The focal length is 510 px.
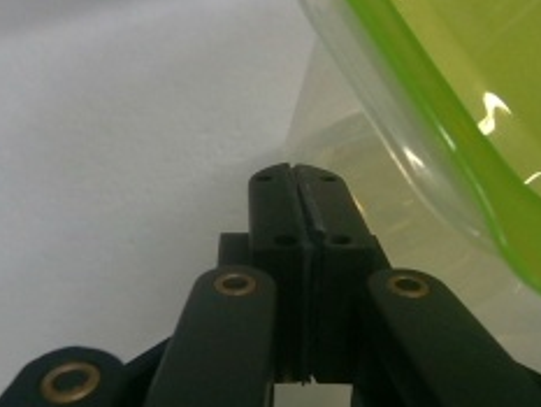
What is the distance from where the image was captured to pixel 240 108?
0.498ft

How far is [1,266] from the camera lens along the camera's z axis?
0.12 meters

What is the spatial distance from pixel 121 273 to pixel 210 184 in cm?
3.4

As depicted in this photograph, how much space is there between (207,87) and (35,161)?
5.4cm

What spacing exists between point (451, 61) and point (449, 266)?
0.239 feet

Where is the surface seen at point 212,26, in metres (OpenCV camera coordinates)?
(-0.019, -0.057, 0.164)

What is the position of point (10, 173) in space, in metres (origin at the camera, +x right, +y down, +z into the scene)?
(-0.069, -0.008, 0.132)

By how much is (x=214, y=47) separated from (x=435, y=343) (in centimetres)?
12.3

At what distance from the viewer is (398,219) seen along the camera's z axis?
0.488 feet

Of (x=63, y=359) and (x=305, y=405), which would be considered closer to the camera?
(x=63, y=359)

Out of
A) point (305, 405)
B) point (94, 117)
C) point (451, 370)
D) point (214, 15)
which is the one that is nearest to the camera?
point (451, 370)

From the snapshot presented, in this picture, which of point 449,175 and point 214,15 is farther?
point 214,15

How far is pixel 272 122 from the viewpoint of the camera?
0.15 m

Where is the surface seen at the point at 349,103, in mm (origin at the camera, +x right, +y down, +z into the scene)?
(25, -32, 162)

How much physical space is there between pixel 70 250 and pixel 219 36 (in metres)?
0.08

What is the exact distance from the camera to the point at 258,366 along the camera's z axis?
0.201ft

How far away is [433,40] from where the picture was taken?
0.17 m

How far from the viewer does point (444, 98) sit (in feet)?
0.48

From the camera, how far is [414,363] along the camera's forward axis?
0.06 meters

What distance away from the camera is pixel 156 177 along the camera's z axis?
5.41 inches

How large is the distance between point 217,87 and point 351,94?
0.04m

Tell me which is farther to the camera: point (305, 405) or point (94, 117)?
point (94, 117)

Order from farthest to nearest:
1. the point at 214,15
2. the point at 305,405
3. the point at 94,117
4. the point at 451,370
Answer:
the point at 214,15 > the point at 94,117 > the point at 305,405 > the point at 451,370
